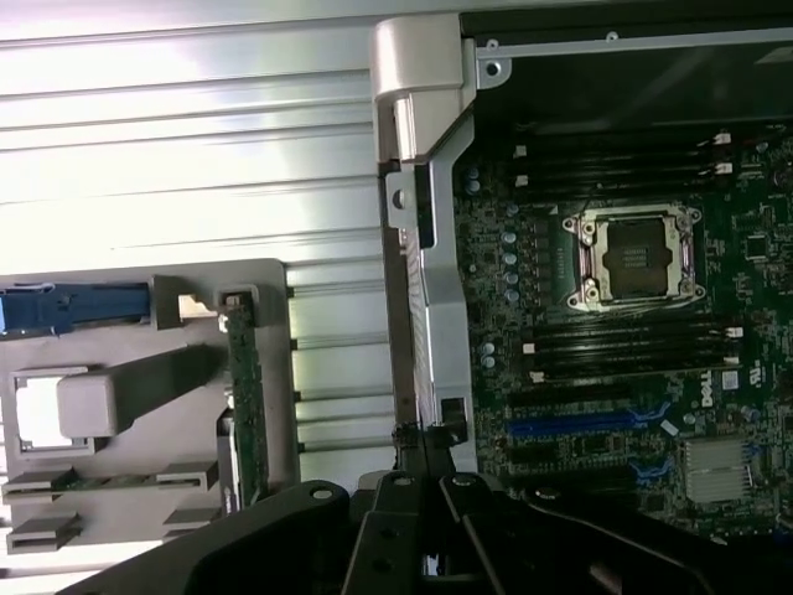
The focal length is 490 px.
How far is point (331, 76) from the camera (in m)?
0.361
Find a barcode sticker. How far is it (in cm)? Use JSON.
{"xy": [727, 377], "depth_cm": 35.7}
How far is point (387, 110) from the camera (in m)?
0.221
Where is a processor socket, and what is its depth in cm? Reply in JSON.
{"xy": [635, 248], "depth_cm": 35.0}
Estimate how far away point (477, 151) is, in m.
0.348
